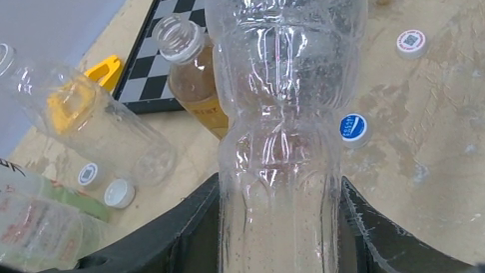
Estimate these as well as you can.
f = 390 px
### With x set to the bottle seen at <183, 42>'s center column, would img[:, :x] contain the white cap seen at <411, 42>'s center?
No.

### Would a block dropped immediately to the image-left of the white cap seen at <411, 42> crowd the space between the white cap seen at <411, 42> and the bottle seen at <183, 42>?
Yes.

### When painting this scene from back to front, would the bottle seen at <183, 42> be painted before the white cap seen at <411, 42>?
No.

